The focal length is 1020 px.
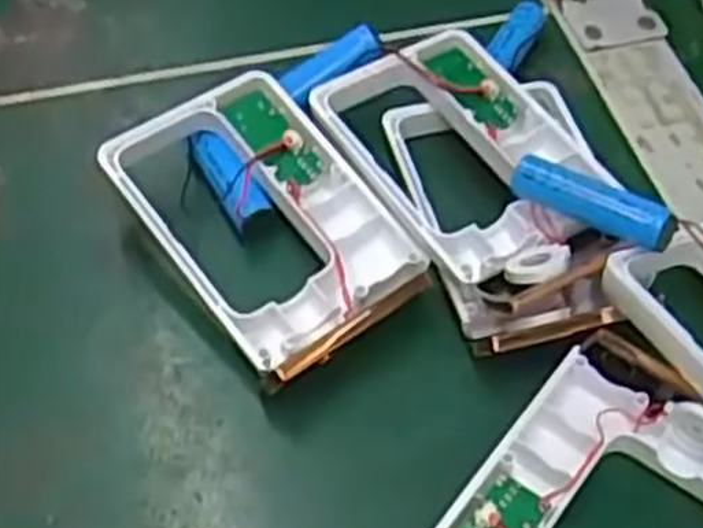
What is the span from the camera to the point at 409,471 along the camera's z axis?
30.0 centimetres

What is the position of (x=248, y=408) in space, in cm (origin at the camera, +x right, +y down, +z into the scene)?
(-3.1, 4.4, 31.5)

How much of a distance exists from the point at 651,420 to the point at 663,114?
0.141 metres

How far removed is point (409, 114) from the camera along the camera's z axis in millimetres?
373

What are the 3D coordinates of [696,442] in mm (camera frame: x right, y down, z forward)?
(102, 53, 295)

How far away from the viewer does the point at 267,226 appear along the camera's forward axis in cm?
34.8

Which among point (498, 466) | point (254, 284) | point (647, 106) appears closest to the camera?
point (498, 466)

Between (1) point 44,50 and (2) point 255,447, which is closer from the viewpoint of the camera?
(2) point 255,447

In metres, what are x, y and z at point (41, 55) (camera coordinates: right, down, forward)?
(-0.119, -0.080, 0.405)

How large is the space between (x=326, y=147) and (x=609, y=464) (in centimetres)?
13.9

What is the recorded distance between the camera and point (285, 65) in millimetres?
392

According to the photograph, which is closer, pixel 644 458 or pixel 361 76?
pixel 644 458

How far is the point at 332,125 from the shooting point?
1.159 feet

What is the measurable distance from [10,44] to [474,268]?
210 millimetres

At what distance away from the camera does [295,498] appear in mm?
297

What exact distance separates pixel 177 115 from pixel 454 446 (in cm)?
14.6

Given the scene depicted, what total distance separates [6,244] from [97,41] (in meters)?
0.103

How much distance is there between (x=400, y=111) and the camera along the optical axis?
37.1 centimetres

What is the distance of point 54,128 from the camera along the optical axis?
382 millimetres

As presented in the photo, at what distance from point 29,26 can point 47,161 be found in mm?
71

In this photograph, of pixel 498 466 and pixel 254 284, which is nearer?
pixel 498 466

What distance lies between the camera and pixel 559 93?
1.249 ft

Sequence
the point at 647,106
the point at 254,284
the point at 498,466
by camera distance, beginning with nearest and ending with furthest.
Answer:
the point at 498,466 → the point at 254,284 → the point at 647,106
